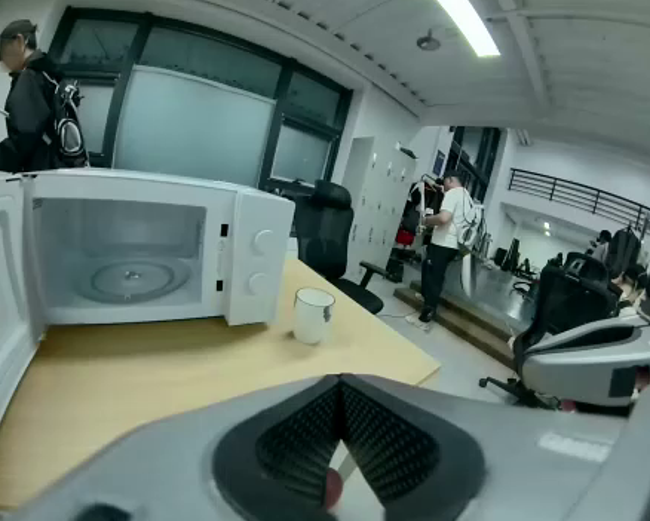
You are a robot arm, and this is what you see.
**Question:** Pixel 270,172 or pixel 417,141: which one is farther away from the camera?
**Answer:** pixel 417,141

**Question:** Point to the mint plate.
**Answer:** not in the image

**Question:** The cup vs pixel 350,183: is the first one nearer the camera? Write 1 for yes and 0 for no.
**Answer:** 1

